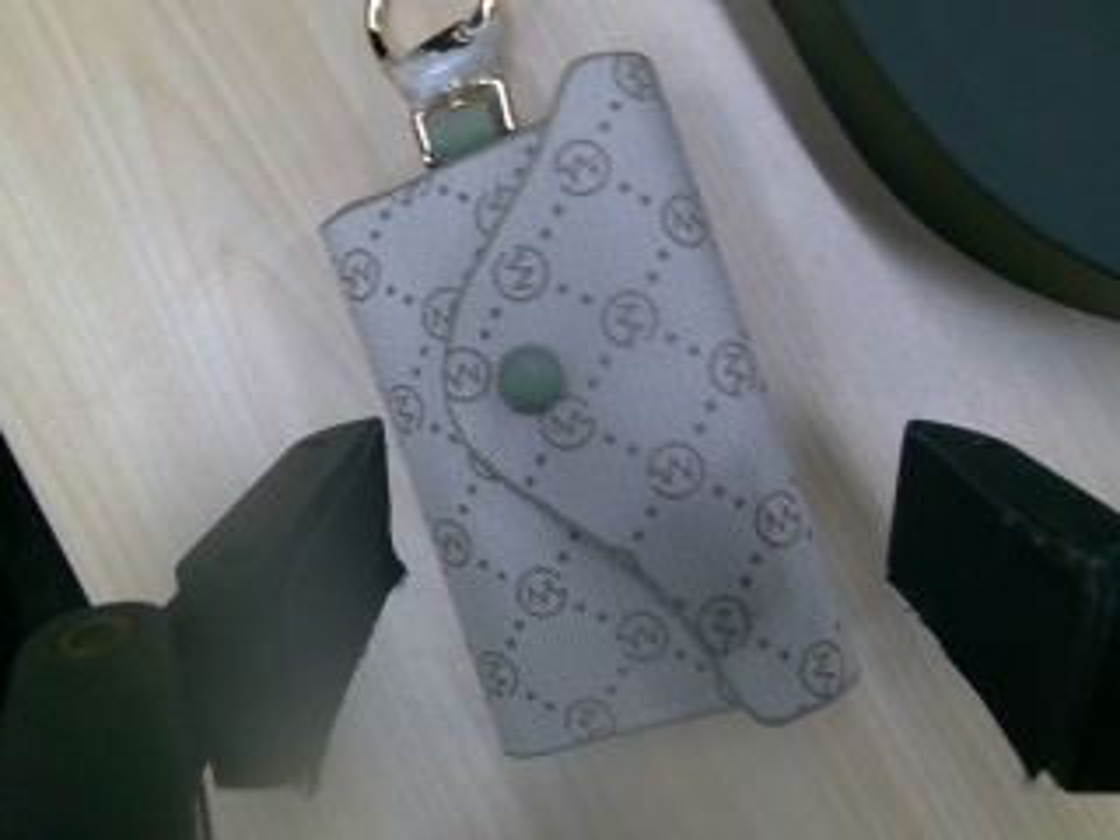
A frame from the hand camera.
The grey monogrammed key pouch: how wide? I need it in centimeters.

6.0 centimetres

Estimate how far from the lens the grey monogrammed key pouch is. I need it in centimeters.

11.7 centimetres

